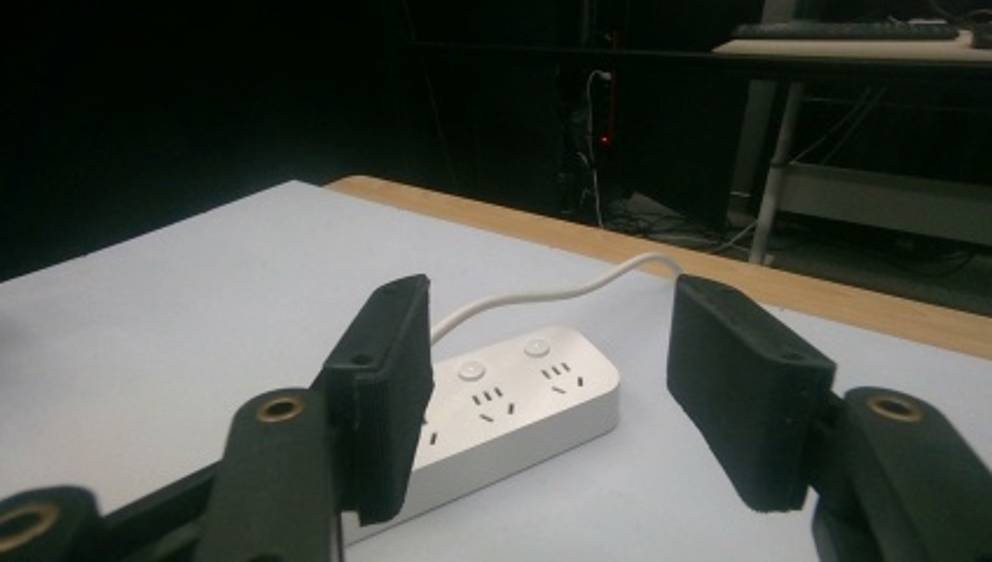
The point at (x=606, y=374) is 3.1 centimetres above the tabletop.
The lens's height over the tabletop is 21.9 centimetres.
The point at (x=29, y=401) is 0.0 centimetres above the tabletop.
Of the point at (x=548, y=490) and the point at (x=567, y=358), the point at (x=548, y=490) is lower.
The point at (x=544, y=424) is 2.6 centimetres above the tabletop.
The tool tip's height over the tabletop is 15.8 centimetres.
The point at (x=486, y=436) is 3.1 centimetres above the tabletop.
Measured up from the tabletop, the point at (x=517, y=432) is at 2.8 centimetres.
